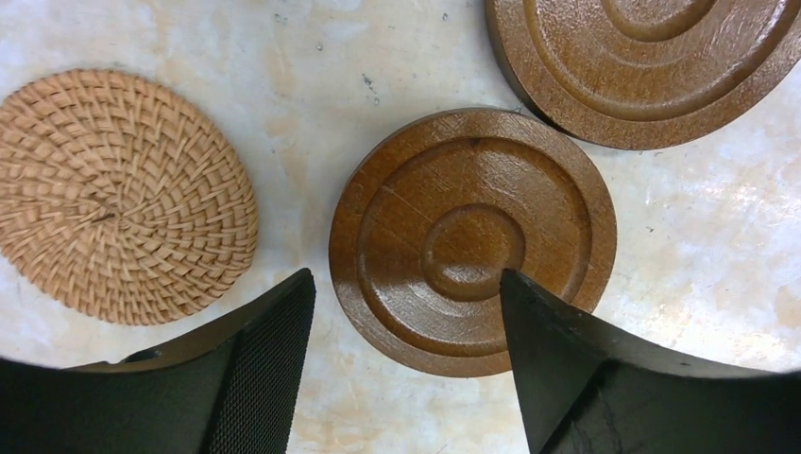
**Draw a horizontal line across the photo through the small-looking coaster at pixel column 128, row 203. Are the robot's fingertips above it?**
No.

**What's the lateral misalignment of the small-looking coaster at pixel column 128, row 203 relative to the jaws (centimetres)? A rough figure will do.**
10 centimetres left or so.

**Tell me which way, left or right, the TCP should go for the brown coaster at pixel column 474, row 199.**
right

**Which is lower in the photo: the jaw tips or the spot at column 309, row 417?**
The spot at column 309, row 417 is lower in the photo.

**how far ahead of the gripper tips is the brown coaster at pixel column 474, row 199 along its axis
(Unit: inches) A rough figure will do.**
1 inch.

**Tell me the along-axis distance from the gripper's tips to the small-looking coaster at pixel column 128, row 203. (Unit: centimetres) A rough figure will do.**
The small-looking coaster at pixel column 128, row 203: 2 centimetres.

